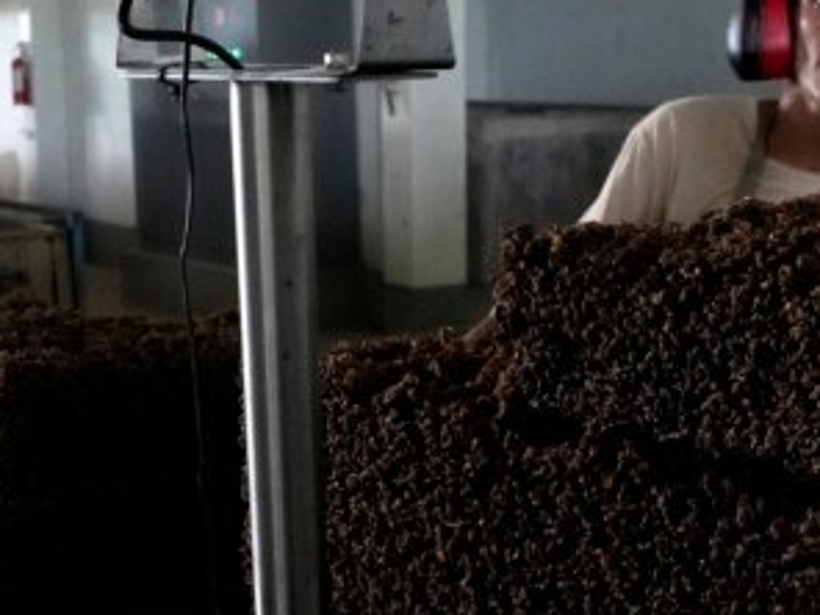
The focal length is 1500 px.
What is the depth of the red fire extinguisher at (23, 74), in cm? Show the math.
Edges: (20, 42), (23, 106)
Real size: about 30.2 cm
Size in the image = sqrt((23 - 20)^2 + (106 - 42)^2) = 64 px
Depth = focal length * real size / size in the image = 1500 * 30.2 / 64 = 707.8 cm
